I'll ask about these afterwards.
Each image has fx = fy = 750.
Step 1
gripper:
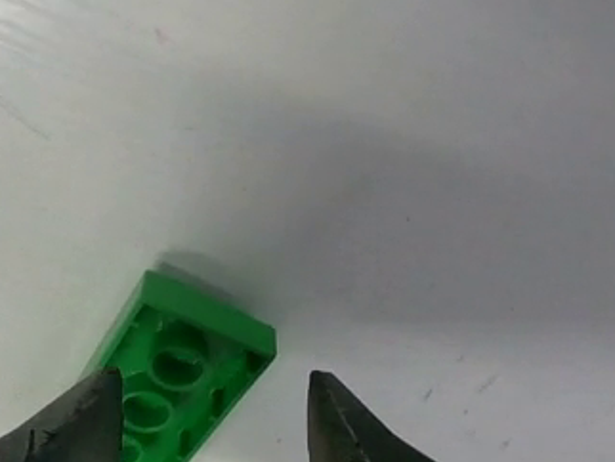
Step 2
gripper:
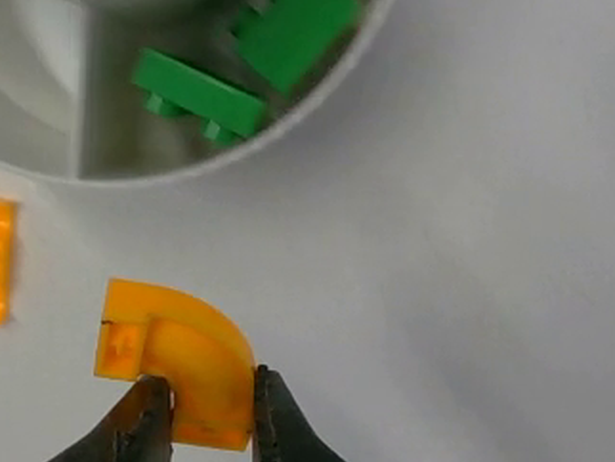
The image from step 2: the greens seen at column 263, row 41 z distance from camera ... 21.5 cm
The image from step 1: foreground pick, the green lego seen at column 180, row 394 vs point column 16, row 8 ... point column 16, row 8
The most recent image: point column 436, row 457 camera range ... 30.1 cm
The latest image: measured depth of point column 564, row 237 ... 28.6 cm
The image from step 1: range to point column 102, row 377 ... 13.5 cm
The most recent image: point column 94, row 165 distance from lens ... 18.7 cm
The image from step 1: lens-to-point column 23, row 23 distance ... 12.9 cm
